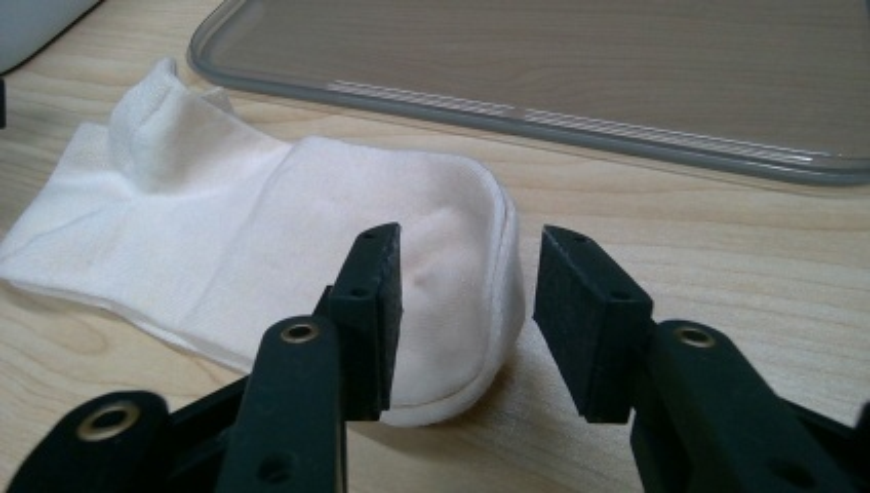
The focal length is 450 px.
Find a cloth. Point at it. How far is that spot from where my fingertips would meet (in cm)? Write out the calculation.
Where the fingertips would meet: pixel (469, 272), depth ≈ 11.2 cm
Cloth: pixel (189, 226), depth ≈ 15.3 cm
Forward = object depth − fingertip depth = 15.3 − 11.2 = 4.1 cm
Right of the fingertips ≈ -9.3 cm
Down from the fingertips ≈ -1.3 cm
Total distance = √(forward² + right² + down²) = √(4.1² + (-9.3)² + (-1.3)²) = 10.2 cm
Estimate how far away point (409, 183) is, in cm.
14.1
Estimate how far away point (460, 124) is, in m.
0.177
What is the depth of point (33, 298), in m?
0.154
